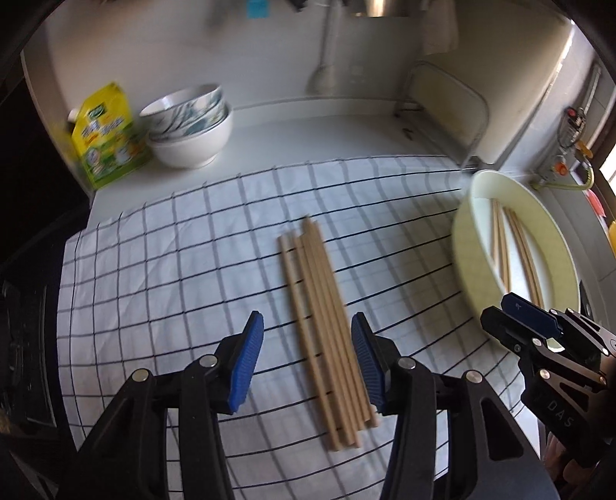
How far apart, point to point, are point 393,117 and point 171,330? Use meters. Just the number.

0.582

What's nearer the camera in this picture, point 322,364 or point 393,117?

point 322,364

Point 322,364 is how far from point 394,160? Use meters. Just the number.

0.298

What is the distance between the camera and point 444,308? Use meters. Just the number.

0.243

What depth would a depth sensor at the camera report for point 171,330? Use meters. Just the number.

0.209

